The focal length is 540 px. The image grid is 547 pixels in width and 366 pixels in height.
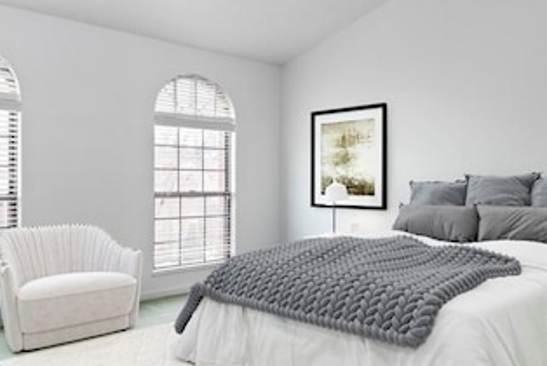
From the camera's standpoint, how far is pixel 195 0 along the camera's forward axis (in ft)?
15.5

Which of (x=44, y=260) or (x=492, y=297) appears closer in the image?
(x=492, y=297)

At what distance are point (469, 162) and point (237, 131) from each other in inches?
101

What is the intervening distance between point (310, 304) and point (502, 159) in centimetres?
236

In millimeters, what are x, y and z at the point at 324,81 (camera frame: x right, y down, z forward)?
(564, -1069, 5715)

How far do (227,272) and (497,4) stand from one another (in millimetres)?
3012

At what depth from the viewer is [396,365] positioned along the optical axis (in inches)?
89.1

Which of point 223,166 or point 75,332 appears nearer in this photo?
point 75,332

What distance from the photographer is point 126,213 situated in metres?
5.20

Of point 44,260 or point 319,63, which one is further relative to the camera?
point 319,63

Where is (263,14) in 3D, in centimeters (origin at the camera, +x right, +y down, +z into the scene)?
(-5, -153, 508)

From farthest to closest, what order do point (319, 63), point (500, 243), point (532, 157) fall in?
point (319, 63), point (532, 157), point (500, 243)

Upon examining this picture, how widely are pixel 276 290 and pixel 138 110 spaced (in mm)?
2919

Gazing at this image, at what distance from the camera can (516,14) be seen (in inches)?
160

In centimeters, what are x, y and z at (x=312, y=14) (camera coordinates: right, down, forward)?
(40, -159, 517)

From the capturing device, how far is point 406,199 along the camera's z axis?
16.0 ft

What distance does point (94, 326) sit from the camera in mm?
4133

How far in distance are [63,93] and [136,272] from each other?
164 cm

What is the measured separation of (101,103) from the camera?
505 centimetres

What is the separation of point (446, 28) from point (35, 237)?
367cm

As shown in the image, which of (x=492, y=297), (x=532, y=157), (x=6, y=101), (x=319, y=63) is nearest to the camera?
(x=492, y=297)

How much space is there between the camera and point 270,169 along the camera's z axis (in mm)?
6231

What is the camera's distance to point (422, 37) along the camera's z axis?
4.76 metres
